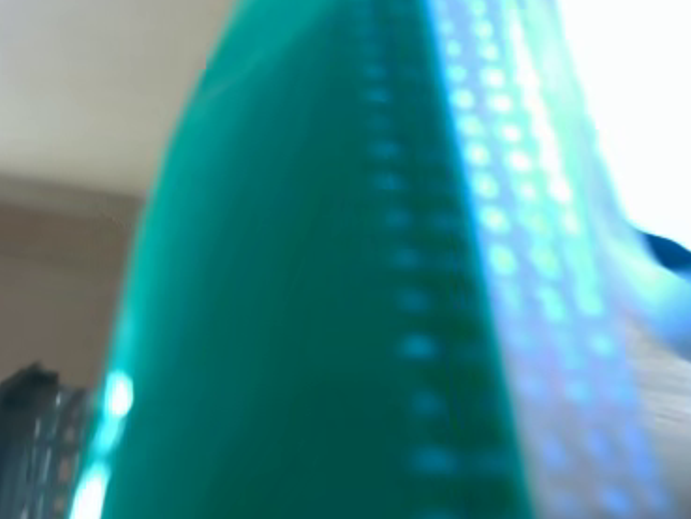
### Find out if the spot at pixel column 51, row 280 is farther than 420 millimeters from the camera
yes

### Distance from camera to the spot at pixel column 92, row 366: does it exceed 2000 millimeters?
no

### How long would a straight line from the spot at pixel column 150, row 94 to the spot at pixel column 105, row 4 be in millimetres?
137 millimeters

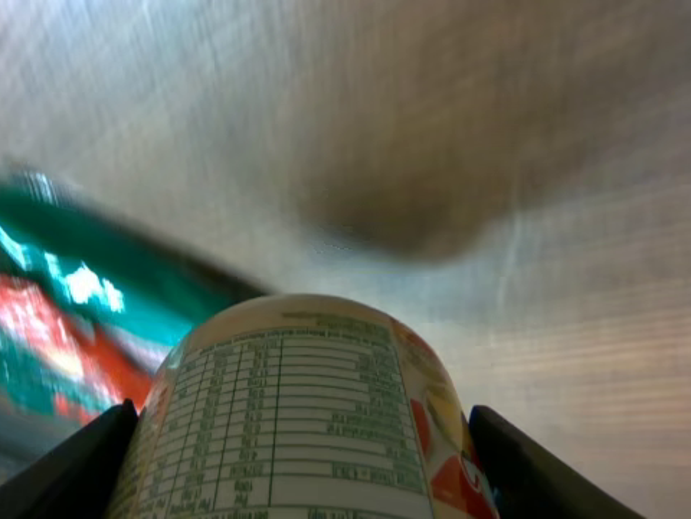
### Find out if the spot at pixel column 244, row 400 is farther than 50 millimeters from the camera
yes

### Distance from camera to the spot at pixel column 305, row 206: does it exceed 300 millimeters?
no

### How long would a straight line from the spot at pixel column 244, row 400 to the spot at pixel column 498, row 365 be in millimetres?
107 millimeters

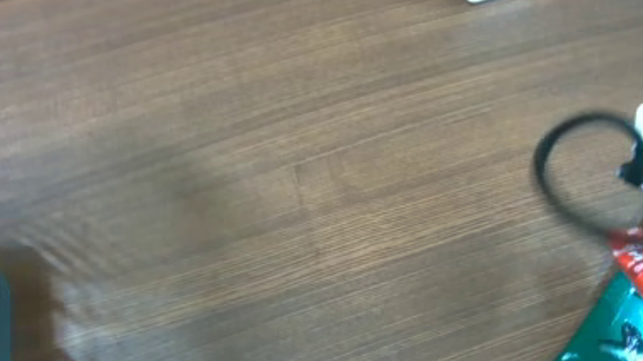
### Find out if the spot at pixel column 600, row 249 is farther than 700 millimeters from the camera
no

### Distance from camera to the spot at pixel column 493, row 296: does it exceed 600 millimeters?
no

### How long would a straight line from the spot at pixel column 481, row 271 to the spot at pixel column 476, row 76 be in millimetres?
186 millimeters

